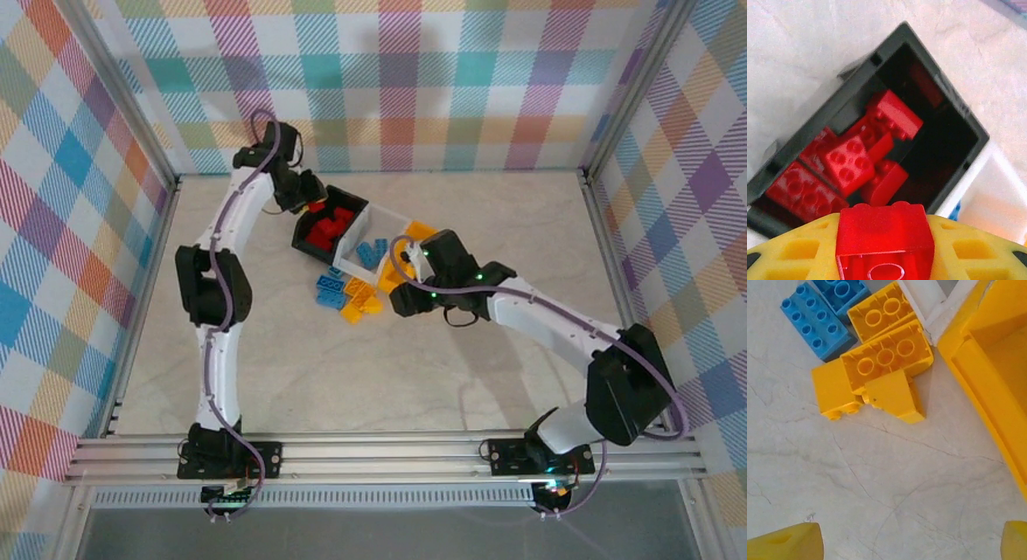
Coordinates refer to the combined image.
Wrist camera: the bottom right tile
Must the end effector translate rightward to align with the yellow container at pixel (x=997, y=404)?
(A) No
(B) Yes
B
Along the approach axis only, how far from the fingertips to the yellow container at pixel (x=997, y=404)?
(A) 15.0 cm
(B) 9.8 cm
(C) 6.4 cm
B
